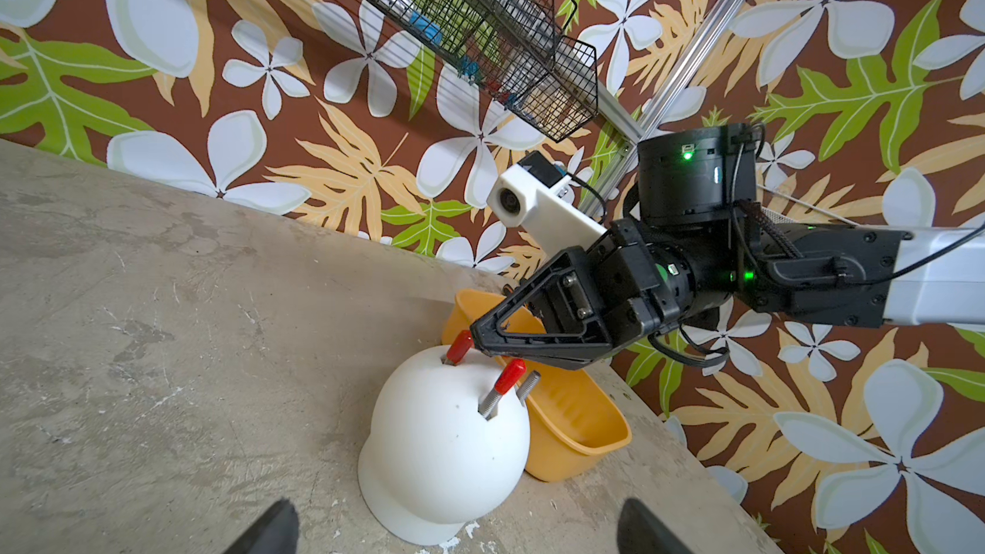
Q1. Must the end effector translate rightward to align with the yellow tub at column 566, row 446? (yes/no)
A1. yes

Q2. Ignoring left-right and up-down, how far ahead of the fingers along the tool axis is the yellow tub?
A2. 0.210m

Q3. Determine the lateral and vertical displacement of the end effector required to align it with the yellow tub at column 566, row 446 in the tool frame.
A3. right: 0.098m and down: 0.194m

